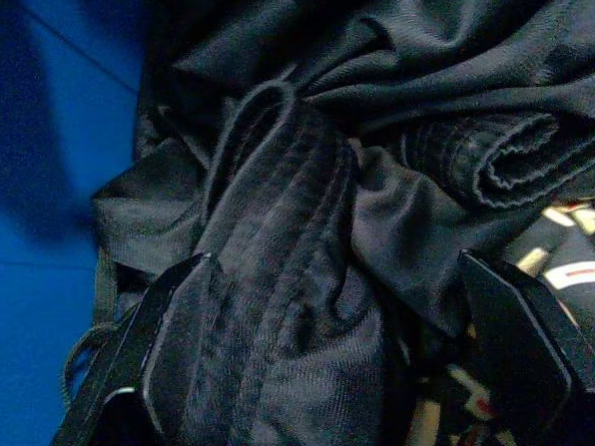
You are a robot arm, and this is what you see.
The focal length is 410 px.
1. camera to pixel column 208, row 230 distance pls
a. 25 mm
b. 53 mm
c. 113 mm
c.
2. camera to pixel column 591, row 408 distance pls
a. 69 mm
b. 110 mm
a.
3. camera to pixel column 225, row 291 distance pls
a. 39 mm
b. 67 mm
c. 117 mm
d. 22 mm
c.
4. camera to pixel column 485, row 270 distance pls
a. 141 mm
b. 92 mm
b.
